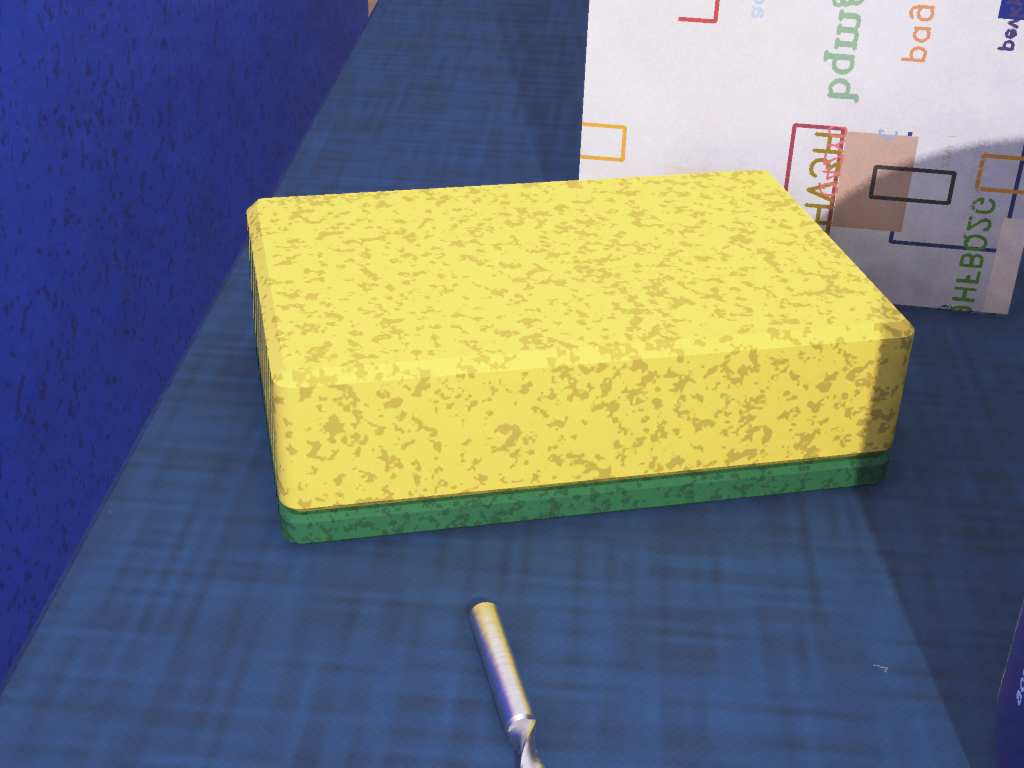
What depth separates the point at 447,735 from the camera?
0.205 meters

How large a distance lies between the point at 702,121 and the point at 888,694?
0.448ft

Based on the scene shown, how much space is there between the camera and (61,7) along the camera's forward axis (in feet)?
1.921

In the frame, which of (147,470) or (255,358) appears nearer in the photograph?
(147,470)

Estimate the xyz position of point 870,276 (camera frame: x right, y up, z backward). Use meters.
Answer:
(0.078, 0.023, -0.318)

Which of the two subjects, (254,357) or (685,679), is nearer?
(685,679)

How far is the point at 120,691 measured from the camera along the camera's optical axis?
21.0 cm

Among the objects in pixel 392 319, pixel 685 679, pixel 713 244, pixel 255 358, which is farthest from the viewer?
pixel 255 358

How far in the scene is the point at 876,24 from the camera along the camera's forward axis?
0.953 ft

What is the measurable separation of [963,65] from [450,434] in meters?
0.136

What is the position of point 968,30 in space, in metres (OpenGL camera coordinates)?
(0.090, 0.070, -0.289)

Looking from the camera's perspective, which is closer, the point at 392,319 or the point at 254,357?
the point at 392,319

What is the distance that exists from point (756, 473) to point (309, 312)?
8.2 centimetres

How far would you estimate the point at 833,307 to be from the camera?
9.80 inches

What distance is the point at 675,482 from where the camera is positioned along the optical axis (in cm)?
25.1

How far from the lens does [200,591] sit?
230 mm

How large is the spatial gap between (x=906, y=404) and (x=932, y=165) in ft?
0.176

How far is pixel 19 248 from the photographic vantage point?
55.9 centimetres

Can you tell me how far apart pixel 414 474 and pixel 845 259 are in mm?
90

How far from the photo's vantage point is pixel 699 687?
21.5cm

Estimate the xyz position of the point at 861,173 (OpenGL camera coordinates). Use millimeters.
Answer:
(74, 44, -307)

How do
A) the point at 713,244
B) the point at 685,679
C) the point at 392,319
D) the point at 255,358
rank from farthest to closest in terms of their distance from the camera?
the point at 255,358 > the point at 713,244 > the point at 392,319 > the point at 685,679

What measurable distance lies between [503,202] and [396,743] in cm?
11.7
